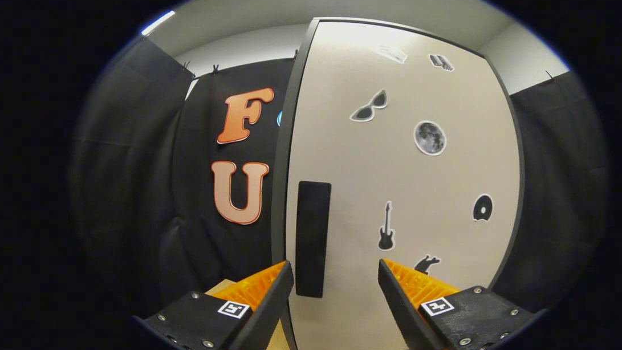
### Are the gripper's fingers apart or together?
The gripper's fingers are apart.

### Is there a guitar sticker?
Yes, there is a dark guitar sticker on the pale panel.

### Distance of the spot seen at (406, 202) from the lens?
I'd say 0.181 metres.

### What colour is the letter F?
Orange

